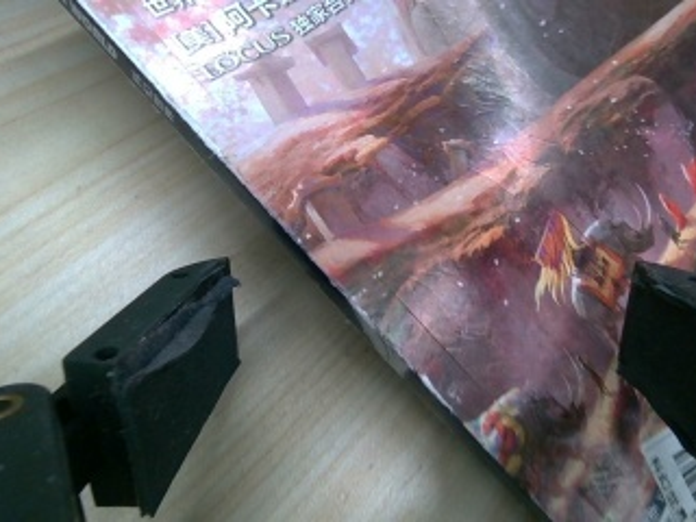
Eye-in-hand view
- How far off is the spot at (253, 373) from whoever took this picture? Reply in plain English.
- Measured from the camera, the spot at (253, 373) is 10 centimeters away.
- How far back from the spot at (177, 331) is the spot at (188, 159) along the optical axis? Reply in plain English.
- The spot at (188, 159) is more remote from the camera than the spot at (177, 331) by 5 centimeters.
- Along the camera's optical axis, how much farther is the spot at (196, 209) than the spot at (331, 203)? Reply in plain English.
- Taking the spot at (331, 203) as the reference, the spot at (196, 209) is farther away by 3 centimeters.
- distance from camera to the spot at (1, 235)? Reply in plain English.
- In camera coordinates, the spot at (1, 235) has a depth of 11 centimeters.
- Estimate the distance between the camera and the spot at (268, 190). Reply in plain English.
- The spot at (268, 190) is at a depth of 9 centimeters.
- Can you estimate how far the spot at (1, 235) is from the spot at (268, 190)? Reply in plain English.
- In the real scene, the spot at (268, 190) and the spot at (1, 235) are separated by 7 centimeters, point to point.
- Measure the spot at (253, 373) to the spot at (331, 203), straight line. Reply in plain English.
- Measured point to point, the spot at (253, 373) and the spot at (331, 203) are 4 centimeters apart.
